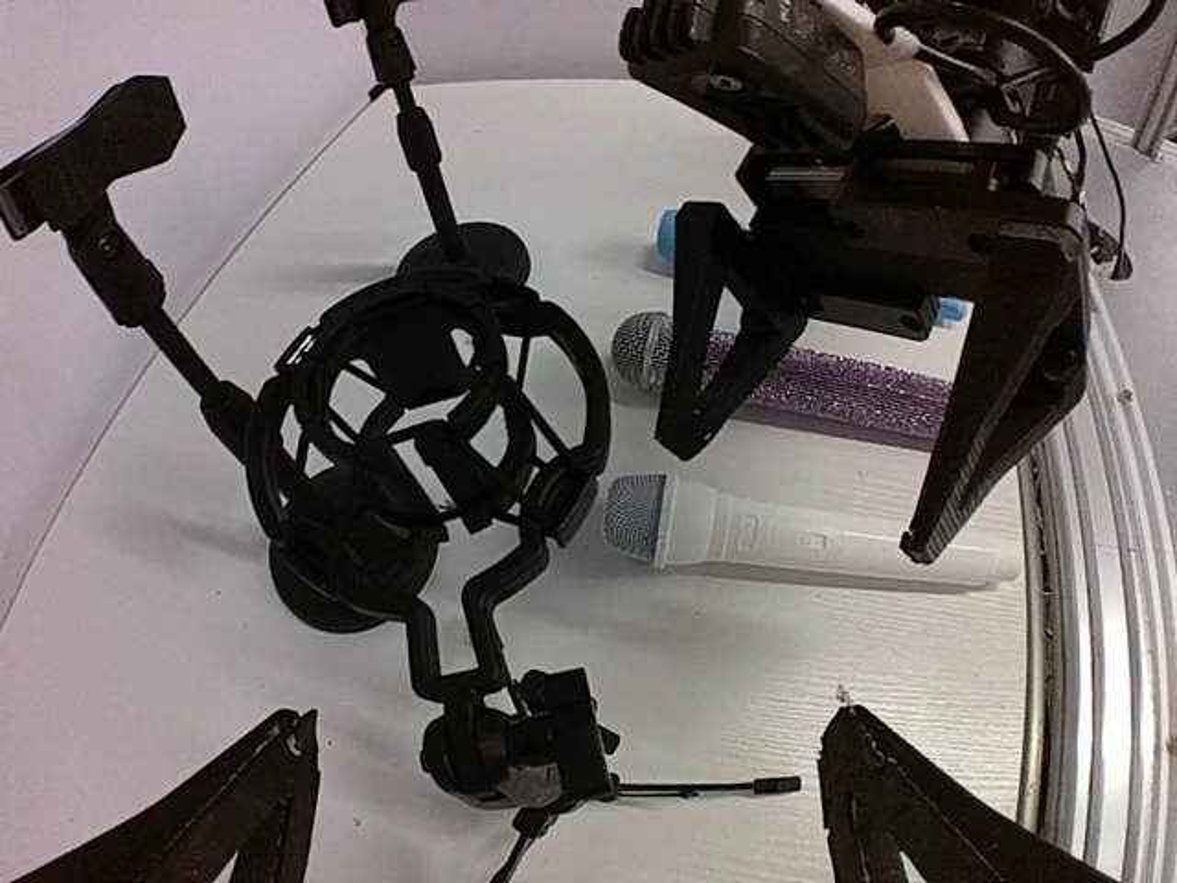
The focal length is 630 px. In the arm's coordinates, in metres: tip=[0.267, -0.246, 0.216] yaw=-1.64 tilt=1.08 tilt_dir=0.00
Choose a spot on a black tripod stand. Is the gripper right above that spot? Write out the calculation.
Black tripod stand: at (480, 247)
Where the gripper would land: (632, 804)
Error right in the picture ≈ -0.099 m
Error up in the picture ≈ 0.391 m
Picture right, in the arm's axes = (cos(yaw), sin(yaw)) = (cos(-1.64), sin(-1.64)) = (-0.069, -0.998)
Picture up, in the arm's axes = (-sin(yaw), cos(yaw)) = (0.998, -0.069)
Move = error right × picture right + error up × picture up = -0.099 × (-0.069, -0.998) + 0.391 × (0.998, -0.069) = (0.397, 0.072) m
Goal = tip + move = (0.267, -0.246) + (0.397, 0.072) = (0.664, -0.174) m
Length of the move = √(0.397² + 0.072²) = 0.403 m
Lined up (within 0.02 m)? 0.403 ≥ 0.02, so no
